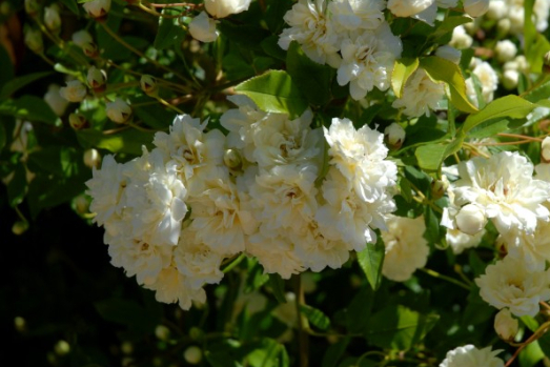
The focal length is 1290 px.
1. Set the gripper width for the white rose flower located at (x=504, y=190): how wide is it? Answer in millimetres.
29mm or so.
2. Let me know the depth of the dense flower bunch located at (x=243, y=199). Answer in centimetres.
About 35.8cm.
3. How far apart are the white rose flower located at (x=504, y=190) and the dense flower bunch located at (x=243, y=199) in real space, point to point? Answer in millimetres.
The distance is about 76mm.
